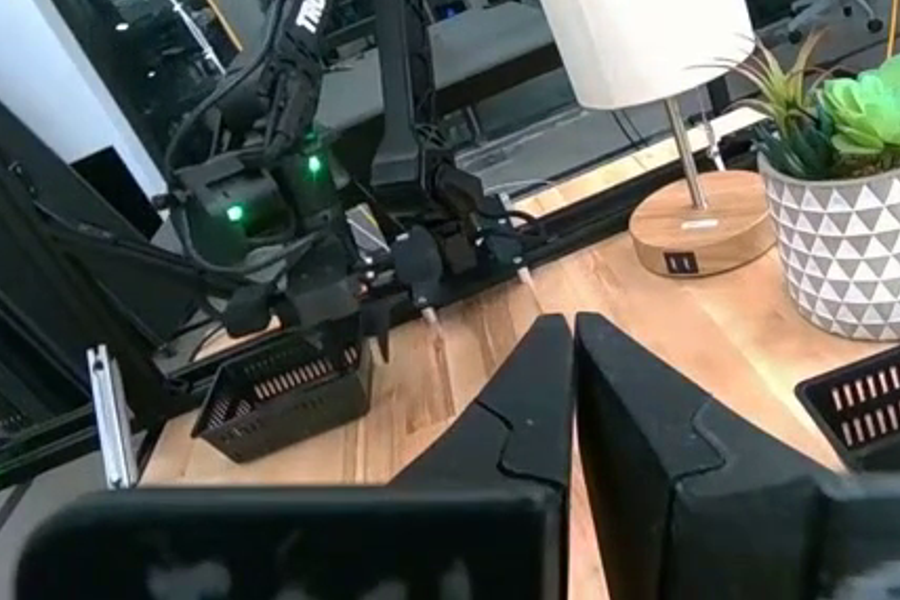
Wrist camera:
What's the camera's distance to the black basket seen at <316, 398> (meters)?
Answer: Approx. 0.594 m
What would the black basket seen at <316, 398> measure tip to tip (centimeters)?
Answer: Approx. 16.5 cm
